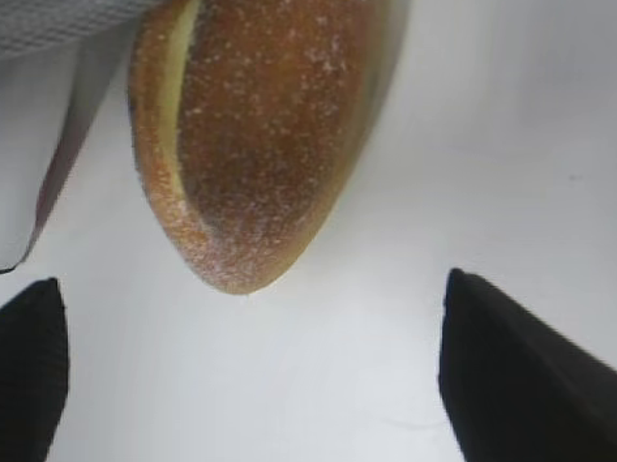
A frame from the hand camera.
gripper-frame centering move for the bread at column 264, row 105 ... Right by 0.4 centimetres and up by 2.8 centimetres
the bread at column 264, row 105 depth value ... 15.3 centimetres
